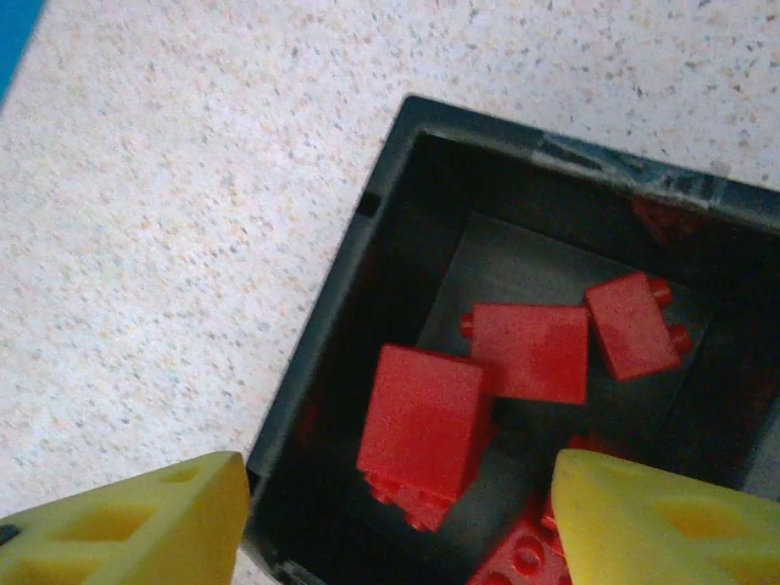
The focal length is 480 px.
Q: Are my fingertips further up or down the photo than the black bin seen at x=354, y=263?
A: In the photo, the fingertips appear further down.
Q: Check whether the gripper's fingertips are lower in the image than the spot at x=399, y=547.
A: No.
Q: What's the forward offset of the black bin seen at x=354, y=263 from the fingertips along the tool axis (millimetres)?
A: The black bin seen at x=354, y=263 is 60mm ahead.
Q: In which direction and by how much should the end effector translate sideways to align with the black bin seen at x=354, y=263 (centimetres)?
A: For the black bin seen at x=354, y=263: 1.3cm left.
